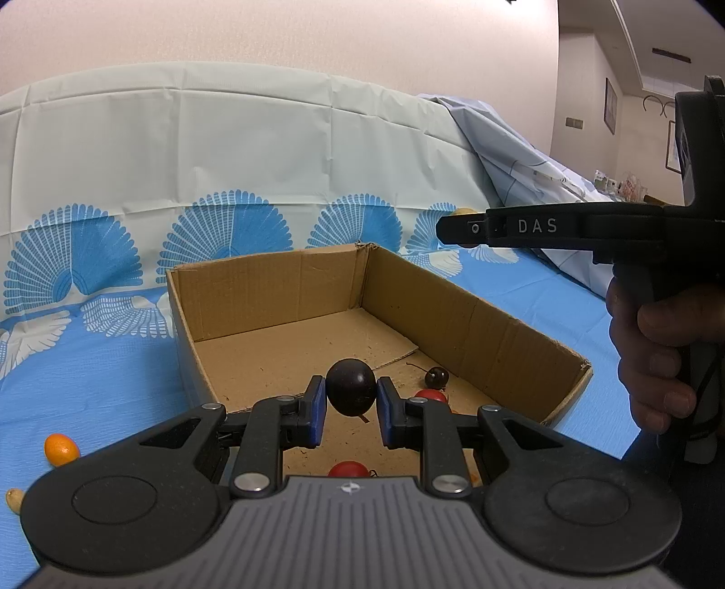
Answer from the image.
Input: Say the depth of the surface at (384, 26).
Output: 0.756 metres
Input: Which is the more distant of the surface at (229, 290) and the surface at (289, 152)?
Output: The surface at (289, 152)
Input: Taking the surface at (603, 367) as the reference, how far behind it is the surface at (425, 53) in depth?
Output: 0.418 metres
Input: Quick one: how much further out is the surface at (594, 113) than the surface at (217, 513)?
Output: 2.036 metres
